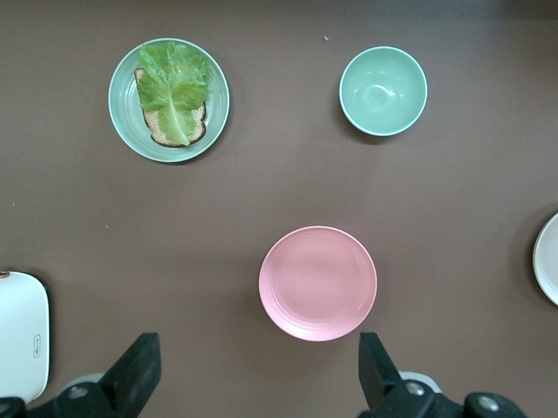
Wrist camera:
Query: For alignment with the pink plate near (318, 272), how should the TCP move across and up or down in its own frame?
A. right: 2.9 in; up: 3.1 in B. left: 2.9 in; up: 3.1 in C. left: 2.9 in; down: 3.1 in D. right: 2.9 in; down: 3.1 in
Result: D
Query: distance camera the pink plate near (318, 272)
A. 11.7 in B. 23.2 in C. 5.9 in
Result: B
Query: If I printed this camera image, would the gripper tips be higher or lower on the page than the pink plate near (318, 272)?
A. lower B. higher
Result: A
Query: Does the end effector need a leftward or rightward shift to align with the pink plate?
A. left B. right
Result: B
